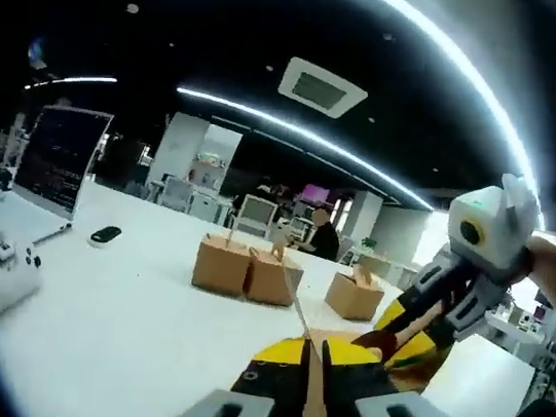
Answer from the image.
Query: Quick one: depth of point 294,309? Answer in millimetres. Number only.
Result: 403
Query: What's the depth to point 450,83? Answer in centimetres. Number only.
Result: 126.9
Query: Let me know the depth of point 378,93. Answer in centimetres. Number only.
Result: 202.0
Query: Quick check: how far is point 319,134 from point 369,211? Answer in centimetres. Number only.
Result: 322.2
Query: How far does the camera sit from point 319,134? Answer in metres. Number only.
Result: 3.802
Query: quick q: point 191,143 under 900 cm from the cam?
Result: Yep
